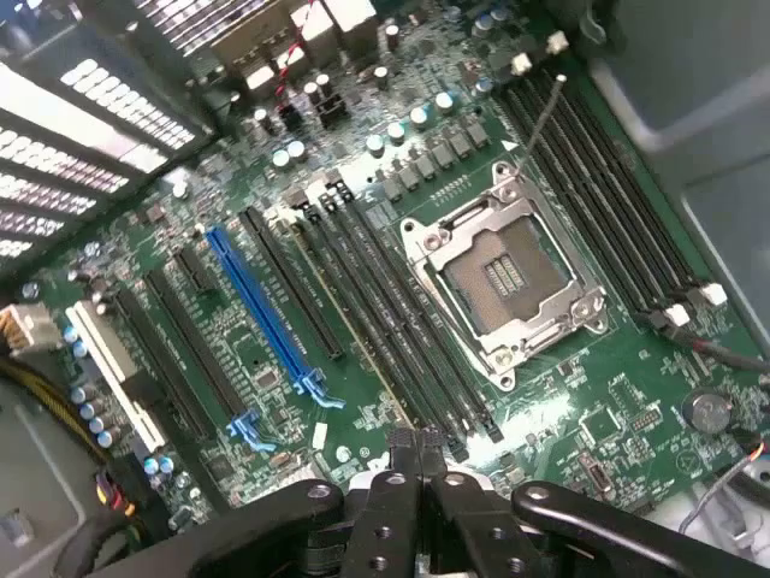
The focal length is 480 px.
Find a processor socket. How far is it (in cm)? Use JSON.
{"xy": [501, 267], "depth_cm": 24.5}
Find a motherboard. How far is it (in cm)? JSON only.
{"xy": [375, 259], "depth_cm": 24.9}
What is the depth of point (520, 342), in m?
0.243
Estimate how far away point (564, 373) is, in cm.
24.5
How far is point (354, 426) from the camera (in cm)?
25.1
